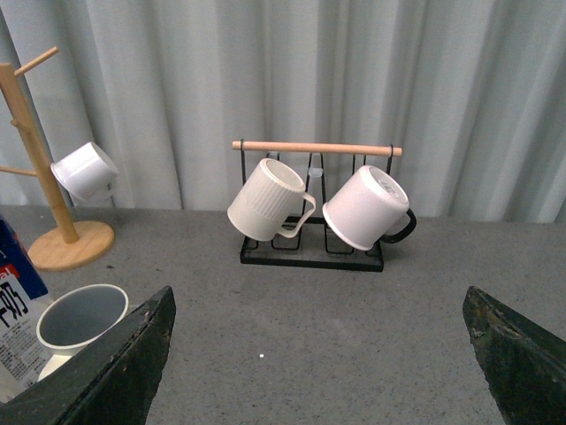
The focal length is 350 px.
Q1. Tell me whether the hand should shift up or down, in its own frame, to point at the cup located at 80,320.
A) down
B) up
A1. A

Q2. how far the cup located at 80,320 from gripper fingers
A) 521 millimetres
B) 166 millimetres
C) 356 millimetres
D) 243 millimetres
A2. C

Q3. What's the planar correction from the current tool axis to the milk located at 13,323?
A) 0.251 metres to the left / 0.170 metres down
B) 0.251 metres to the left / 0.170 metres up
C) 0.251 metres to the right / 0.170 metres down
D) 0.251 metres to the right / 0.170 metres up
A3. A

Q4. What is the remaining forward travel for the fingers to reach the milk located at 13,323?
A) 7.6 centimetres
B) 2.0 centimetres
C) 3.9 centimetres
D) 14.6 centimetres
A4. D

